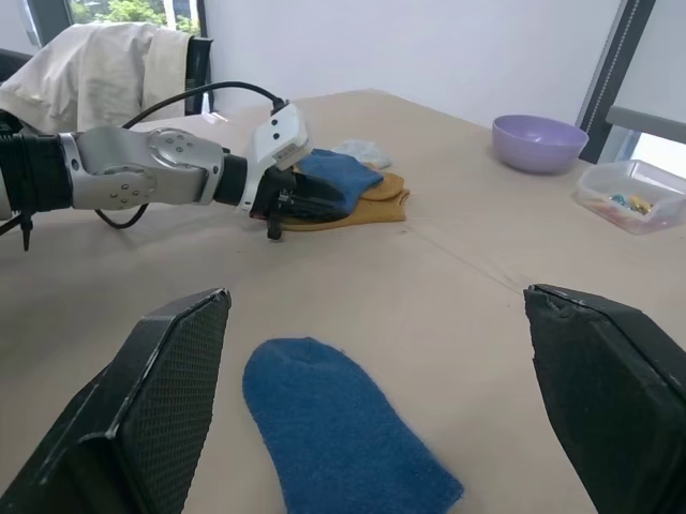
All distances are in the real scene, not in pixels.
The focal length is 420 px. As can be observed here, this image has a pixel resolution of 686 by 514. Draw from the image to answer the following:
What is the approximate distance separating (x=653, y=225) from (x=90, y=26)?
3.965 ft

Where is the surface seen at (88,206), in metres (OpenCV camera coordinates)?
(-0.194, -0.039, 0.326)

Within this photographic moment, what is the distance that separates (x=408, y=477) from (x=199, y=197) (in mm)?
279

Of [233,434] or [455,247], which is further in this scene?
[455,247]

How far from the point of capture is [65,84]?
101.6cm

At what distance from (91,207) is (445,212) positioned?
344mm

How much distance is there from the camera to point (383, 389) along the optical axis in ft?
0.888

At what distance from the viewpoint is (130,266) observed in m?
0.362

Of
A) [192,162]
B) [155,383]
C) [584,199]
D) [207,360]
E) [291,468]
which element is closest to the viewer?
[155,383]

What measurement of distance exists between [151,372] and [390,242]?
0.362 meters

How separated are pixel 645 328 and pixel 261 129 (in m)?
0.356

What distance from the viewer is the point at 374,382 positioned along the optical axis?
0.270 metres

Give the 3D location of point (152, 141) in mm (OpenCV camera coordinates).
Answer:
(-151, -94, 343)

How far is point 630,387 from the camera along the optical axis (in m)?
0.063

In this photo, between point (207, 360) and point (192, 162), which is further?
point (192, 162)

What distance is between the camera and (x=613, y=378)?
0.066m

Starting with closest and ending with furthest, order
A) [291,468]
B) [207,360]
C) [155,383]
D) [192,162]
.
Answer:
[155,383]
[207,360]
[291,468]
[192,162]

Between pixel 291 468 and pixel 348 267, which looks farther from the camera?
pixel 348 267

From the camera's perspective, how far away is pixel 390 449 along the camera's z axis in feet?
0.759

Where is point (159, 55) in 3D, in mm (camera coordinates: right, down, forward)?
(-428, -483, 1004)

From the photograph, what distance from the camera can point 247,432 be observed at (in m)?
0.242

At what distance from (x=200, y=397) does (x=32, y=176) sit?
30.0cm

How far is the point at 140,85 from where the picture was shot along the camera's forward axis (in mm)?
1042
